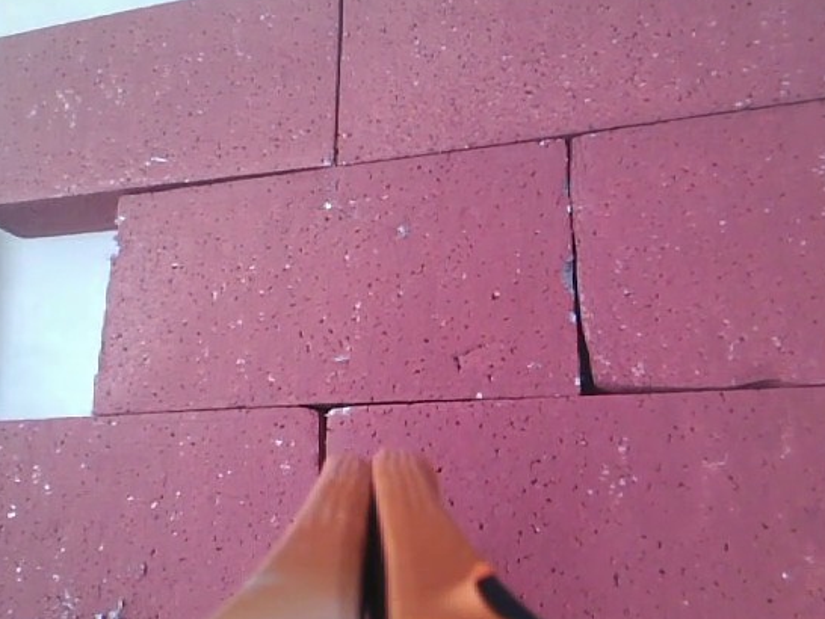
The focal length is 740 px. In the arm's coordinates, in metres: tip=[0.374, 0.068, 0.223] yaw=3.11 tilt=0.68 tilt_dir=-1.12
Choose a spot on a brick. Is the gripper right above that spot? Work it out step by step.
Brick: pixel (677, 530)
Where the gripper would land: (536, 495)
Gap right in the picture: about 0.051 m
Gap up in the picture: about -0.011 m
Picture right, in the arm's axes = (cos(yaw), sin(yaw)) = (cos(3.11), sin(3.11)) = (-1.000, 0.032)
Picture up, in the arm's axes = (-sin(yaw), cos(yaw)) = (-0.032, -1.000)
Move = gap right * picture right + gap up * picture up = 0.051 * (-1.000, 0.032) + (-0.011) * (-0.032, -1.000) = (-0.051, 0.013) m
Target = tip + move = (0.374, 0.068) + (-0.051, 0.013) = (0.323, 0.081) m
Length of the move = sqrt((-0.051)^2 + 0.013^2) = 0.053 m
Lined up (within 0.02 m)? 0.053 >= 0.02, so no
